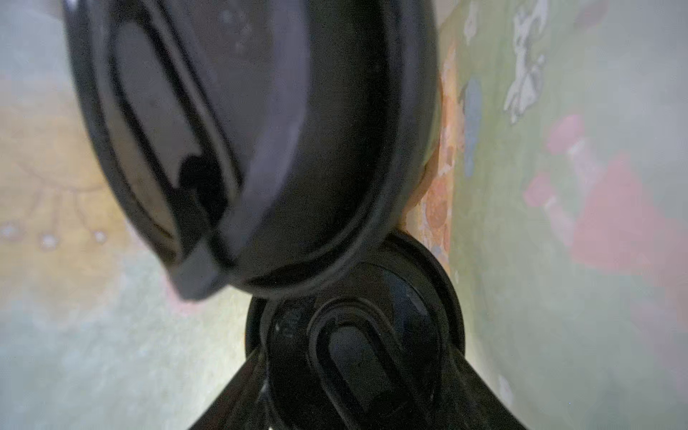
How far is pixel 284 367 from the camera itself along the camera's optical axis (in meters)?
0.081

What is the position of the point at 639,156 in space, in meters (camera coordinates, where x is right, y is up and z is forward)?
(0.222, 0.041, 0.188)

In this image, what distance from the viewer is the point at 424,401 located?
73 millimetres

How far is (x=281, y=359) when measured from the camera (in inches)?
3.23

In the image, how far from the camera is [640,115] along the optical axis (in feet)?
0.597

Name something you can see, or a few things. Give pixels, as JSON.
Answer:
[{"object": "held cup", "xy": [357, 316]}]

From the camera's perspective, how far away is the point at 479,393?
0.064 metres

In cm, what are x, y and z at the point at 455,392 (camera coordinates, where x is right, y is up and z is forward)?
(2.9, -4.8, 6.8)

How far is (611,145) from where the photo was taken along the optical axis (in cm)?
18.9

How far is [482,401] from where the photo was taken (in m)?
0.061

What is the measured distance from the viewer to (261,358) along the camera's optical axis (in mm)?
77

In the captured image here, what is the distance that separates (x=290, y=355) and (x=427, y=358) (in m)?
0.046
